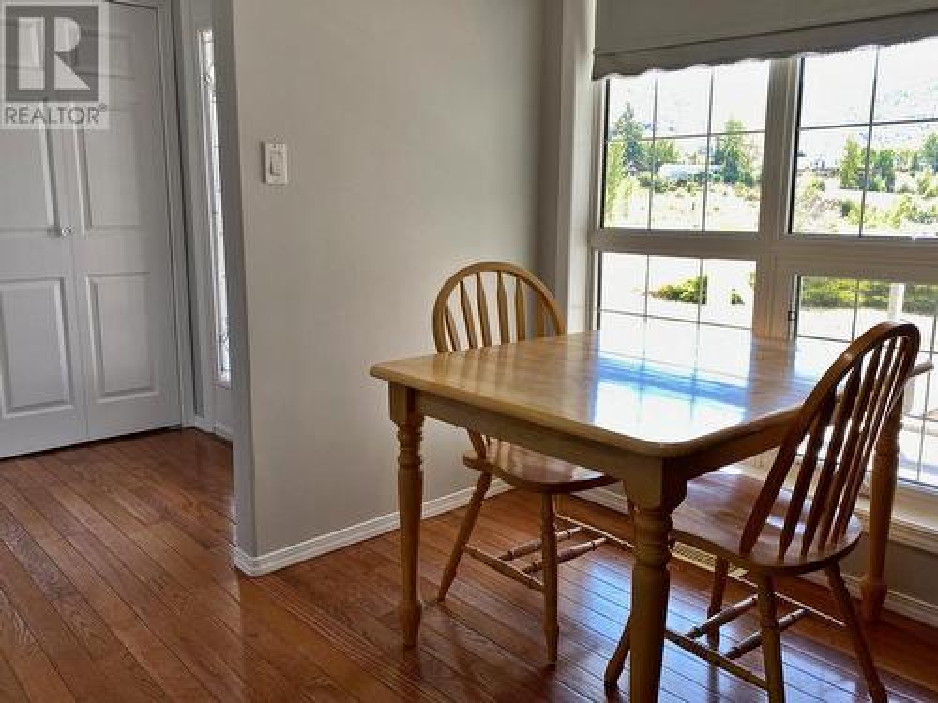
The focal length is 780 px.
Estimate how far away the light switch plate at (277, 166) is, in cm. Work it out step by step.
Edges: (275, 142), (276, 185)
Real size ~ 12.0 cm
Size in pixels = sqrt((276 - 275)**2 + (185 - 142)**2) = 43 px
Distance = focal length * real size / size in pixels = 780 * 12.0 / 43 = 217.7 cm
